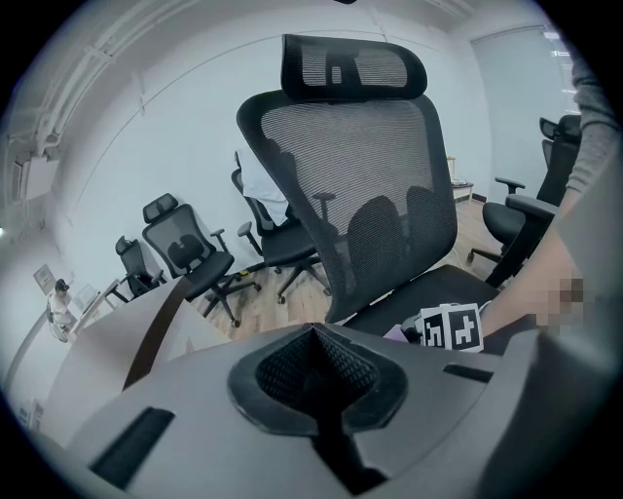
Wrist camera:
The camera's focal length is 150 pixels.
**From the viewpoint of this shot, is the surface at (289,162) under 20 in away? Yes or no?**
yes

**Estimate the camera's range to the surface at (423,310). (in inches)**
7.3

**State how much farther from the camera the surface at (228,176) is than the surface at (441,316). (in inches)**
37.1

